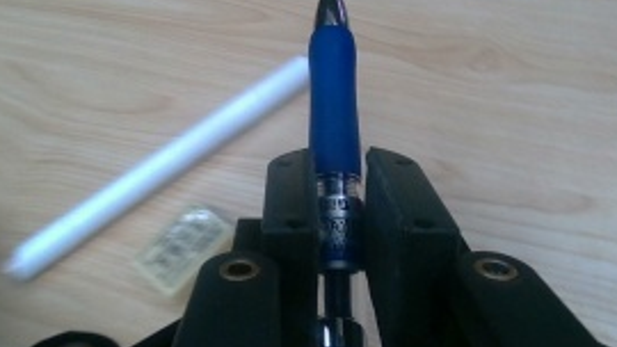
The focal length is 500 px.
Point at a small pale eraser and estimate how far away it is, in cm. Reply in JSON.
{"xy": [195, 238], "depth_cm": 17.7}
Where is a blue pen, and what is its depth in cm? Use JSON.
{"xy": [339, 131], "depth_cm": 10.8}
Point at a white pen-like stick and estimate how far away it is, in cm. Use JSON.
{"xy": [282, 85], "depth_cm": 21.1}
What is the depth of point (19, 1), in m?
0.28
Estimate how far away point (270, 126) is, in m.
0.21
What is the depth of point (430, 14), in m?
0.23
